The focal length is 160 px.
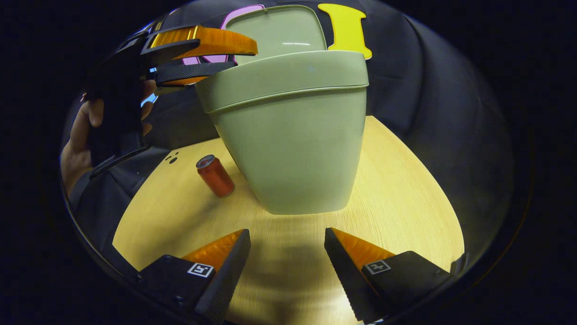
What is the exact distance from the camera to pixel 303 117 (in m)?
0.150

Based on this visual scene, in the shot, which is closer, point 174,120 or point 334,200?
point 334,200

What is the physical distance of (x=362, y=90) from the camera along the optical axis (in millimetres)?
127

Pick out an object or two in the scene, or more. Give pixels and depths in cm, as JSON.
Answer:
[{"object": "pale green plastic bin", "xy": [294, 135], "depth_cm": 16.6}, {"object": "pale wooden tabletop", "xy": [398, 191], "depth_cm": 27.1}]

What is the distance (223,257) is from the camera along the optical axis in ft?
0.277

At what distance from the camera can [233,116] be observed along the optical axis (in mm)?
152

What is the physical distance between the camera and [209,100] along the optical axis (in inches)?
5.43

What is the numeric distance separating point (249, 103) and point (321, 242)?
263 millimetres

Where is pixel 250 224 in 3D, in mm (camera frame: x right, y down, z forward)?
(-81, 150, 296)

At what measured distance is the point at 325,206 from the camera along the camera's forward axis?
0.265 m

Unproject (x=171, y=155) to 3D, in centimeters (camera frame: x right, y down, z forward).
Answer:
(-73.9, -6.0, 76.0)

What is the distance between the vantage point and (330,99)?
0.437 ft

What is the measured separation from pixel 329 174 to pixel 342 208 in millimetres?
121

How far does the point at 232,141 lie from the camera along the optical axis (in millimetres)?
179

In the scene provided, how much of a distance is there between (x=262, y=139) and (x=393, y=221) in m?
0.283

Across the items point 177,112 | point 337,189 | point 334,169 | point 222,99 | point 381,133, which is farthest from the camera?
point 177,112

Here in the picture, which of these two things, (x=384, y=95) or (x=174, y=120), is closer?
(x=384, y=95)

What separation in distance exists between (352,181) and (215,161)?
301 millimetres
